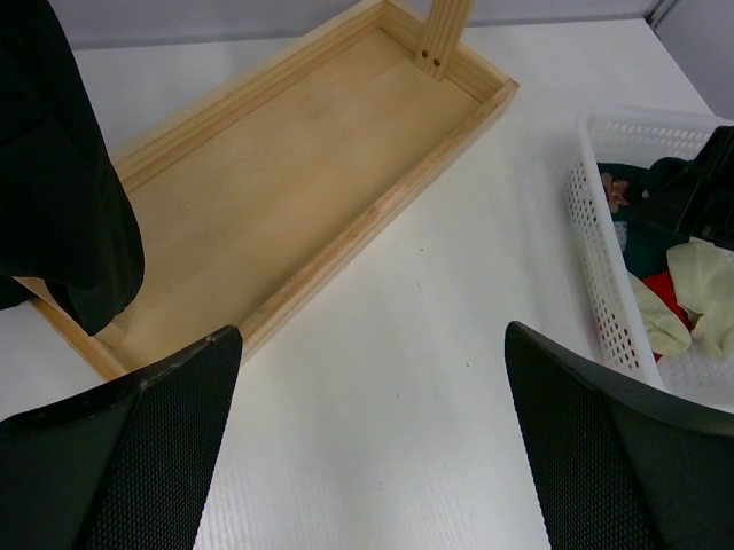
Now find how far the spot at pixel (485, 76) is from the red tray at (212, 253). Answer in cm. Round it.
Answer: Not found
how far between the spot at pixel (463, 415) and the spot at pixel (398, 339)
Answer in cm. Round it.
Answer: 10 centimetres
Depth estimate for the tray at (287, 173), please. Answer in cm. Round it.
Answer: 52 centimetres
